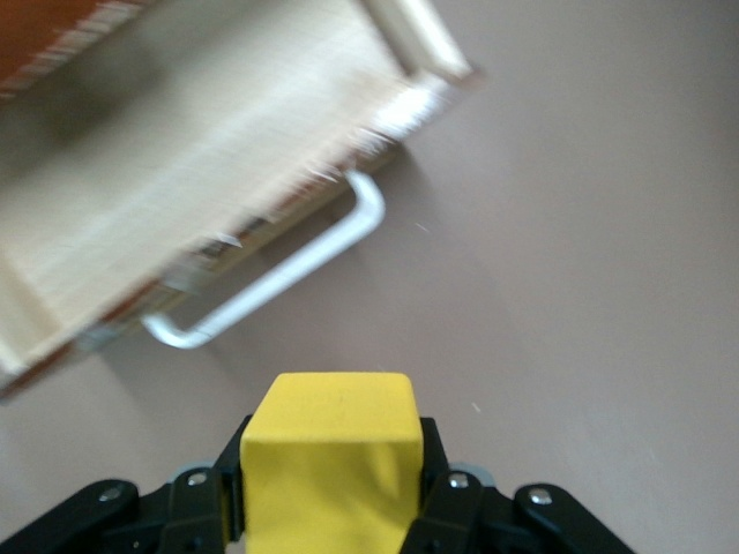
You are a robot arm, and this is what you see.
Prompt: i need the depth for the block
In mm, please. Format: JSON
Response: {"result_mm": 121}

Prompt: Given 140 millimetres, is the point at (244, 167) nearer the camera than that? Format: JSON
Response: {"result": false}

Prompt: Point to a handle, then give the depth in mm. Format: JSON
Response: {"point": [277, 278], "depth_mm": 285}

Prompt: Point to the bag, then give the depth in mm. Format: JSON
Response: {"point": null, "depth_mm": null}

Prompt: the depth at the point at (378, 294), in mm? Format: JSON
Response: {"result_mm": 435}

